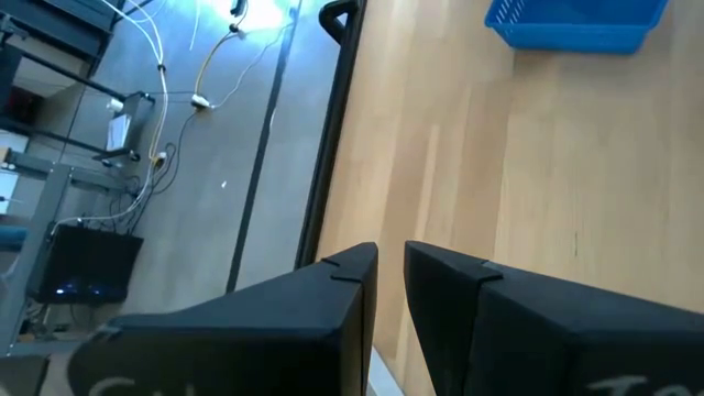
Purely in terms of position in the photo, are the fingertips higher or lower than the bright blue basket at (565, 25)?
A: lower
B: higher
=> A
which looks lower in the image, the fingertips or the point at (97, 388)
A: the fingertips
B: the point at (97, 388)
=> B
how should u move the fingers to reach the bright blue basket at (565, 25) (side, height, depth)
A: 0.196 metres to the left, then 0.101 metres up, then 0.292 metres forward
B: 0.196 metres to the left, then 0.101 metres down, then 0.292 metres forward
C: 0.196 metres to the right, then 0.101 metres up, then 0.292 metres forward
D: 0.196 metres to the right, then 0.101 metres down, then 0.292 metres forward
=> C
